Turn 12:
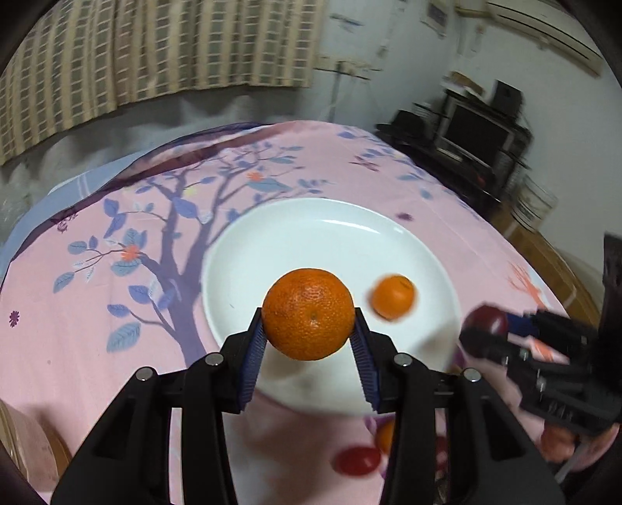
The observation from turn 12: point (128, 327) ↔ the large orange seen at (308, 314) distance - 192 millimetres
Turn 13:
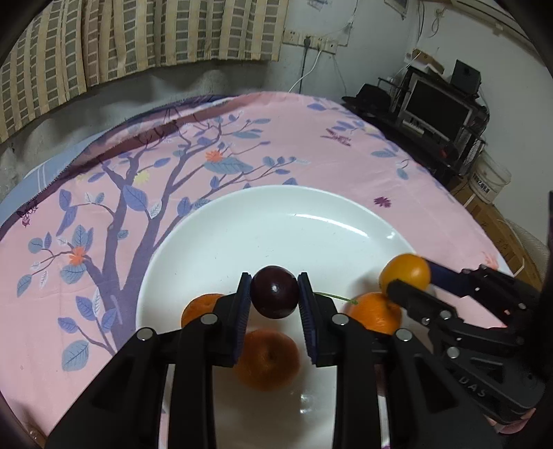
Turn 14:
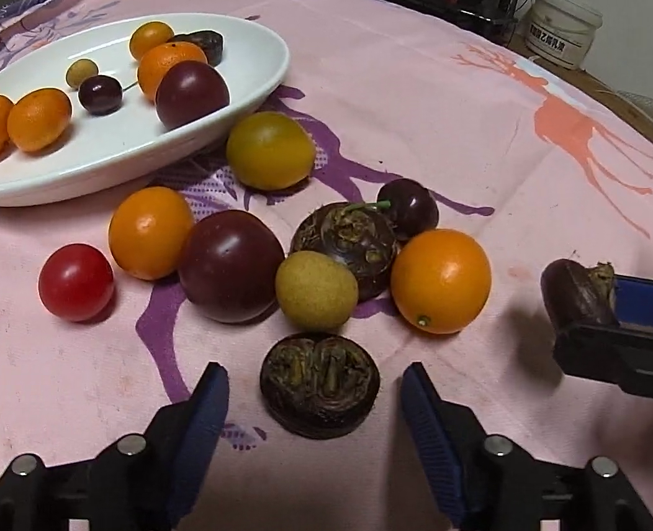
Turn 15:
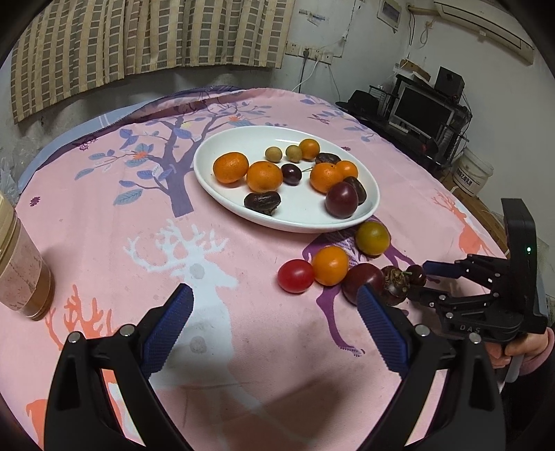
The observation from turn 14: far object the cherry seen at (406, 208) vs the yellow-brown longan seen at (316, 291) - The cherry
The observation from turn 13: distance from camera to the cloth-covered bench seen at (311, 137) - 381 millimetres
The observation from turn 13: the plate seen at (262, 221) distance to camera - 210 millimetres
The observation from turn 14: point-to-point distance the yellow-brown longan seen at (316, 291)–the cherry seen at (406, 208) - 63 millimetres
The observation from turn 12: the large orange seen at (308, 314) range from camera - 95 millimetres
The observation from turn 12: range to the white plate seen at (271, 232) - 272 millimetres
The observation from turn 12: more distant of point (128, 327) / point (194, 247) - Point (194, 247)
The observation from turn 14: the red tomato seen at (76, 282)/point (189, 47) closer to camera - The red tomato seen at (76, 282)
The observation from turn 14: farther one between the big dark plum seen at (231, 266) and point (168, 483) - The big dark plum seen at (231, 266)
